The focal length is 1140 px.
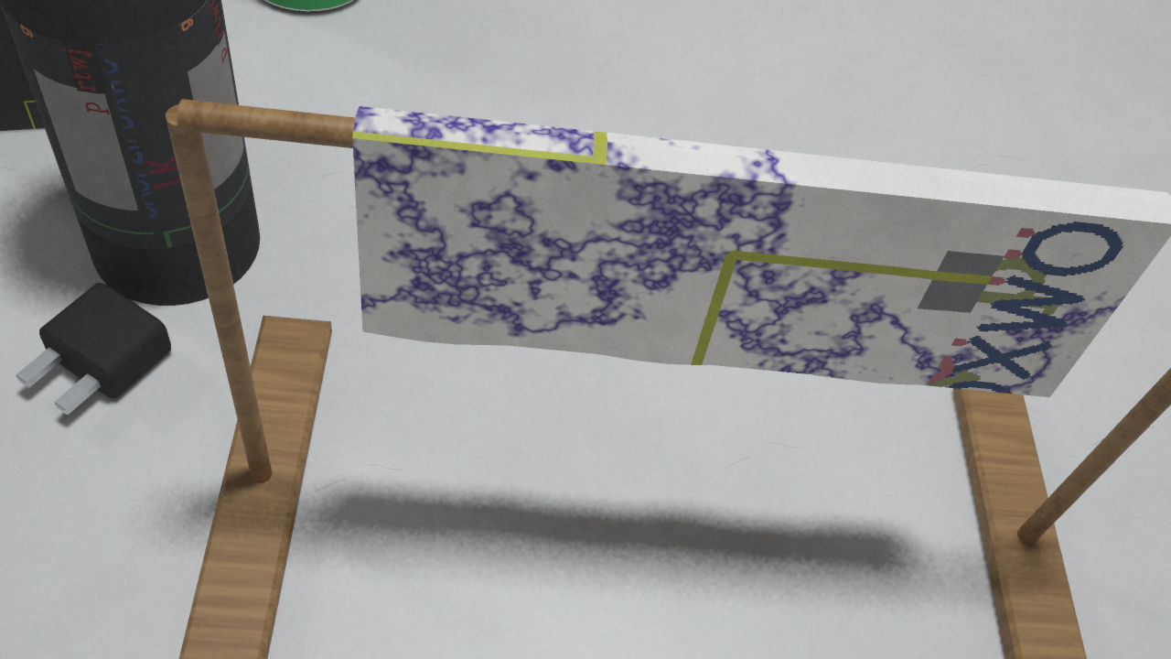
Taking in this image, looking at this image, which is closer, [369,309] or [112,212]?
[369,309]

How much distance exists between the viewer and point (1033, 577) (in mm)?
474

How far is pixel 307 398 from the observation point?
483 mm

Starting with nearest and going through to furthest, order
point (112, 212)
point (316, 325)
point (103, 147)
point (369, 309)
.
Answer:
point (369, 309) → point (103, 147) → point (112, 212) → point (316, 325)

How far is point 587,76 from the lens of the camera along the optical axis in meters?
0.642

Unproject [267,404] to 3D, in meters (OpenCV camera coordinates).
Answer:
(-0.133, 0.031, 0.479)

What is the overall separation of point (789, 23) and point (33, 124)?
1.396 ft

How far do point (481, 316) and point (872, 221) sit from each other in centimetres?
12.1

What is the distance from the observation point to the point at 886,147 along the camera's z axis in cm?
63.6

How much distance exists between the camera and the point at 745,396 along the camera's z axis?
525mm

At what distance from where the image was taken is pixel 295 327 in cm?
50.3

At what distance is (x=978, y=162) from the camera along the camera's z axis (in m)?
0.638

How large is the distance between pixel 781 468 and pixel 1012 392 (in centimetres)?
14.2

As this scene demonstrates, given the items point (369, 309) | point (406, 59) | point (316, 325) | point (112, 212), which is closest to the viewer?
point (369, 309)

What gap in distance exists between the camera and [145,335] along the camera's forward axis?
0.480 metres

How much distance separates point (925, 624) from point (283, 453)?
27.2 cm

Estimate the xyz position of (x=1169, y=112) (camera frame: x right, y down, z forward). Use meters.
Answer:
(0.350, -0.130, 0.685)

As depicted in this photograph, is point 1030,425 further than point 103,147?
Yes

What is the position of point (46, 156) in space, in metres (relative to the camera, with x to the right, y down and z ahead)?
(-0.265, -0.085, 0.560)

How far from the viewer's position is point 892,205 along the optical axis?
1.032 feet

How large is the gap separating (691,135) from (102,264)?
12.04 inches

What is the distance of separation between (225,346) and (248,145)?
228 mm
